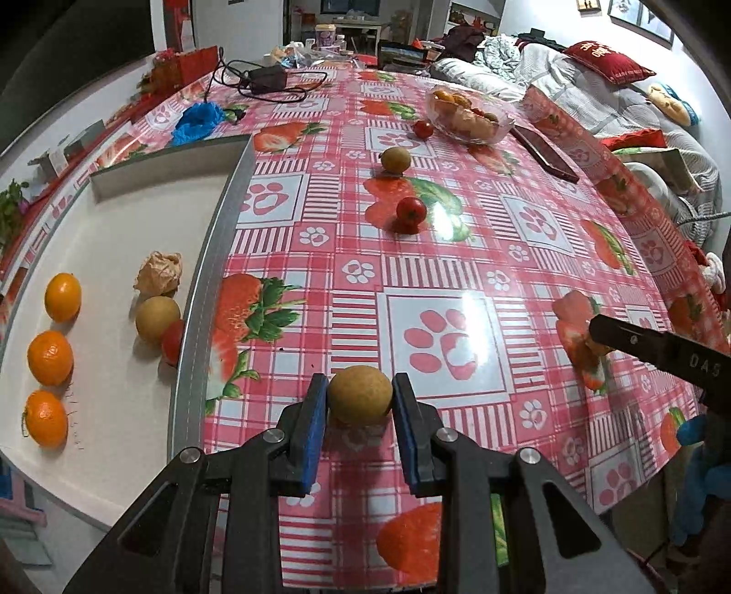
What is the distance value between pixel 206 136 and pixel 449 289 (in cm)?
33.8

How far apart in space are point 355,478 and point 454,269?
14.0cm

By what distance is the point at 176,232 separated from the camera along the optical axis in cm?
17.5

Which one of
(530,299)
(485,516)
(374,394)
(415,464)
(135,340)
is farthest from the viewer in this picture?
(530,299)

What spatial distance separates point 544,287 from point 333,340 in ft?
0.532

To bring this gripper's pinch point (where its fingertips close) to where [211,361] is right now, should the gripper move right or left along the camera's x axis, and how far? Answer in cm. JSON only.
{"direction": "left", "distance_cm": 7.8}

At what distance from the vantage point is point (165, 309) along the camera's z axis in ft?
0.399

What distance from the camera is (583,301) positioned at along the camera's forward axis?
0.178 m

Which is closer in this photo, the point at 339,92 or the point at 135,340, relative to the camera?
the point at 135,340

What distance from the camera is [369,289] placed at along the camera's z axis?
0.539ft

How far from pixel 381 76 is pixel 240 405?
66.1 centimetres

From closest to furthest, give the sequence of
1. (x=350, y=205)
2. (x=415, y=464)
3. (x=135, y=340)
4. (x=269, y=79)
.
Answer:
(x=415, y=464)
(x=135, y=340)
(x=350, y=205)
(x=269, y=79)

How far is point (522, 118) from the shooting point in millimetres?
443

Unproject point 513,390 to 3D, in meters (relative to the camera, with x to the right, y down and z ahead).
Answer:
(0.088, 0.044, 0.138)

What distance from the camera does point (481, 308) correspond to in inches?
6.47

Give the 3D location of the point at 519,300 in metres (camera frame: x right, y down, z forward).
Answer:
(0.110, -0.008, 0.170)

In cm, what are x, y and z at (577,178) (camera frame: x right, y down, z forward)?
(33.6, -20.6, 29.7)

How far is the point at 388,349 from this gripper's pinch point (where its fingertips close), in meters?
0.027

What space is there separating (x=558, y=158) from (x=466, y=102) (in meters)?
0.187

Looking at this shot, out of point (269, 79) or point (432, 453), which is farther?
point (269, 79)

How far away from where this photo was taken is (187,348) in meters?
0.103

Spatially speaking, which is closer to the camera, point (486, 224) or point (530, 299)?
point (530, 299)

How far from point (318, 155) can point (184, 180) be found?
13.3cm

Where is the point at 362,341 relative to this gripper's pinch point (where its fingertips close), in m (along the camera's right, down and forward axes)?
(0.002, -0.019, 0.017)

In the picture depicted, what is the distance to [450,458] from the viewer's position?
67 millimetres

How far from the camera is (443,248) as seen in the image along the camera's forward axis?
188 millimetres

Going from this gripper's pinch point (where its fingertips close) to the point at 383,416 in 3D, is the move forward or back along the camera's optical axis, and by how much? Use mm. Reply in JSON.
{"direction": "back", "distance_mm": 24}
